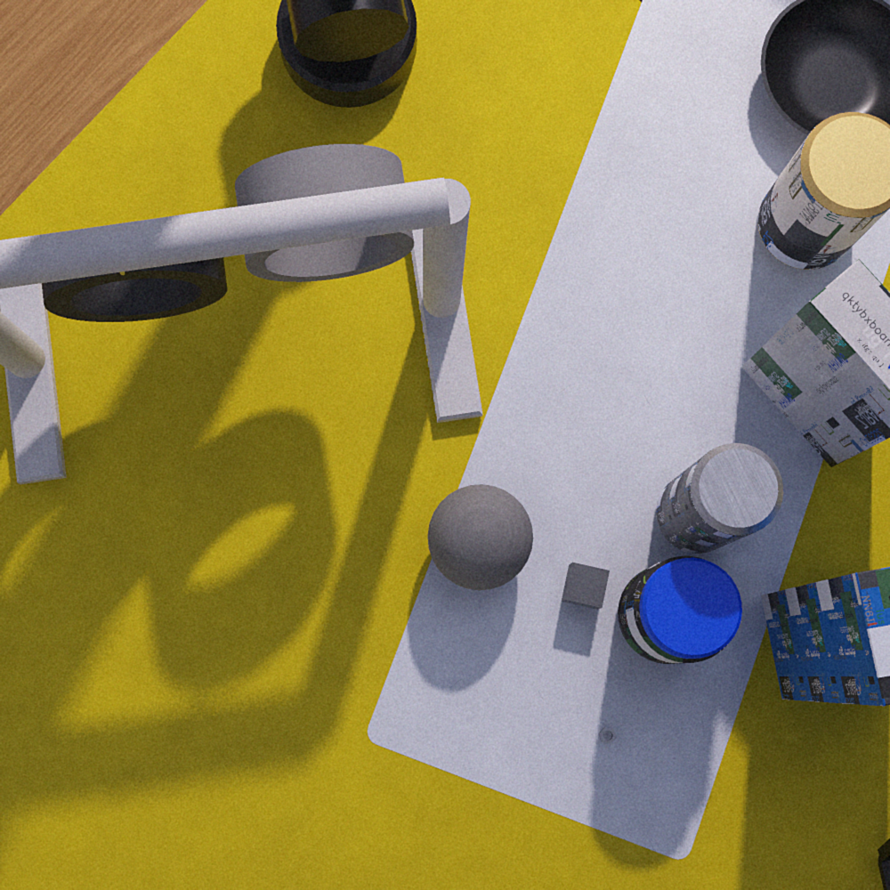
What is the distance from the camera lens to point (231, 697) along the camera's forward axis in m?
0.939

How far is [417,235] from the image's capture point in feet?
3.203

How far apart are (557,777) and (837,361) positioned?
317 millimetres

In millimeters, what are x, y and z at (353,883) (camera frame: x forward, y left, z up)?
(922, 58, -276)

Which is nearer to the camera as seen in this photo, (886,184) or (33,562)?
(886,184)

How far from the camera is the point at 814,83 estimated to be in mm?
1005

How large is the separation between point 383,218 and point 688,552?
33.0 centimetres

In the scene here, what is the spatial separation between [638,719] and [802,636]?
13.0 cm

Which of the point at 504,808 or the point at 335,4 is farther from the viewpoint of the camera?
the point at 504,808

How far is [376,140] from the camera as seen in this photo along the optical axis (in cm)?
99.9

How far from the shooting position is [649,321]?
98.2 cm

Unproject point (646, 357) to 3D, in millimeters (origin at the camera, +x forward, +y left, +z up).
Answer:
(978, -135, 59)

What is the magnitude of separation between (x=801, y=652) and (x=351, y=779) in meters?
0.293

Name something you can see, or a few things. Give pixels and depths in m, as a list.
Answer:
- jar [680, 610]: 0.855 m
- can [720, 498]: 0.828 m

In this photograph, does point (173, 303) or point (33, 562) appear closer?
point (173, 303)

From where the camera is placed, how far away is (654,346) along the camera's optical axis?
97.9 centimetres

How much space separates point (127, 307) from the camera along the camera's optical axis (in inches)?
35.18

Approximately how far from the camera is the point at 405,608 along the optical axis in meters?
0.950
